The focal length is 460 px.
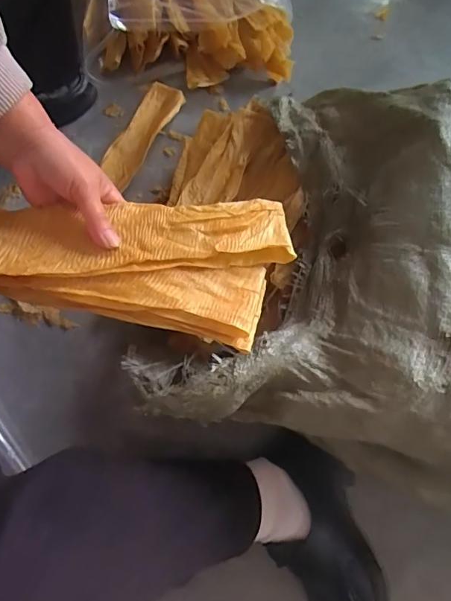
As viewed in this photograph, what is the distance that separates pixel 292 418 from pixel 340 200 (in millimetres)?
263

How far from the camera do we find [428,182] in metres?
0.473

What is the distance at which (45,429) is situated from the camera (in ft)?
2.193

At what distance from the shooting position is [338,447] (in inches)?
21.60

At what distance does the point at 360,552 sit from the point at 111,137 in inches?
27.91

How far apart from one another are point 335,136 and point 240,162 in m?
0.136

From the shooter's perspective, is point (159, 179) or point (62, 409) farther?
point (159, 179)

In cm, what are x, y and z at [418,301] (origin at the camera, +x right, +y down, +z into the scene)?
(19.2, 0.1, 45.3)

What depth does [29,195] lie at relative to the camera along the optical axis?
1.364ft

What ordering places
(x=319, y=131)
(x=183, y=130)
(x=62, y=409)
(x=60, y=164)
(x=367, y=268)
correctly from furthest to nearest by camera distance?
(x=183, y=130) → (x=62, y=409) → (x=319, y=131) → (x=367, y=268) → (x=60, y=164)

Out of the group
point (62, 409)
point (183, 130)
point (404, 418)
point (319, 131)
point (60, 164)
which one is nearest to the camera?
point (60, 164)

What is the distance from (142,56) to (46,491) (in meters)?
0.683

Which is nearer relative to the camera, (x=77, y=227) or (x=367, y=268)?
(x=77, y=227)

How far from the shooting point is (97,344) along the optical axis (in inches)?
27.11

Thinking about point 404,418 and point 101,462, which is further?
point 101,462

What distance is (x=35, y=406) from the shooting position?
2.218 ft

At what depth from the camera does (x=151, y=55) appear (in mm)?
764

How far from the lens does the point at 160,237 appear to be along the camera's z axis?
0.406 metres

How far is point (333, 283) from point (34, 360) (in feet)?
1.485

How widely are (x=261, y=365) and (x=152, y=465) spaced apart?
0.568ft

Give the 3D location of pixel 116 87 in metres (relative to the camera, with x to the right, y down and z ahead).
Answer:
(-0.195, -0.383, 0.794)

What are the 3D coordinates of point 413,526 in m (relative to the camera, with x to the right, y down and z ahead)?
(0.254, 0.303, 0.641)

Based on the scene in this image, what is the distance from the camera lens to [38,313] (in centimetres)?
69.0
